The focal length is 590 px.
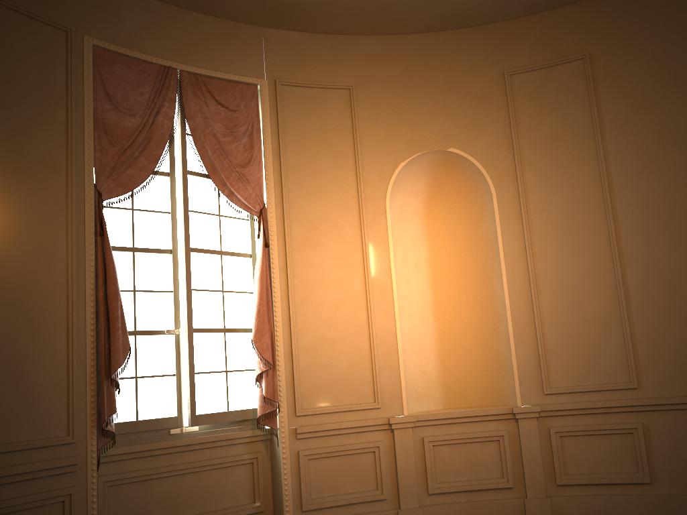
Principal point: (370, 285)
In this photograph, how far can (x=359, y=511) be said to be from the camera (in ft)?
15.3

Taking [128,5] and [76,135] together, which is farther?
[128,5]

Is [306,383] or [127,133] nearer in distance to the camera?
[127,133]

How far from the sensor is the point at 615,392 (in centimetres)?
467

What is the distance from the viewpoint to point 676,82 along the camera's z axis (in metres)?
4.68

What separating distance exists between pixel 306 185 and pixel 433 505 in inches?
111

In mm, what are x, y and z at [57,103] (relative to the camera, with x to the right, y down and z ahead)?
(-2098, -1214, 3980)

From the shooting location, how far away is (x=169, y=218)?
4.62 metres

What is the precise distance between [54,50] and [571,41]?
404 centimetres

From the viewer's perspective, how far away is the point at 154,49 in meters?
4.57

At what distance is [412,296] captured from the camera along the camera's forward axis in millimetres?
5377

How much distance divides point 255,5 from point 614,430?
442cm

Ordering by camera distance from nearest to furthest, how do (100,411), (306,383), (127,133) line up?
(100,411)
(127,133)
(306,383)

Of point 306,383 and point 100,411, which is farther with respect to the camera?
point 306,383

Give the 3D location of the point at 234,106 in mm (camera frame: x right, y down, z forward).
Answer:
(-1109, -1452, 4834)

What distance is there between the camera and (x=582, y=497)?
4.63 metres

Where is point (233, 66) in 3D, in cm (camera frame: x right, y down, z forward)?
(-114, -181, 492)

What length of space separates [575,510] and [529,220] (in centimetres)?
235

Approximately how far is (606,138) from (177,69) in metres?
3.50

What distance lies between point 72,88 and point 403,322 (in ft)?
10.1

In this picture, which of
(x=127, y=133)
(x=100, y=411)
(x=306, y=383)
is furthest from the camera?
(x=306, y=383)

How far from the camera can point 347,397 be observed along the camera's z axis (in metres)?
4.79

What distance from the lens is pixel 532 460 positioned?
15.5ft
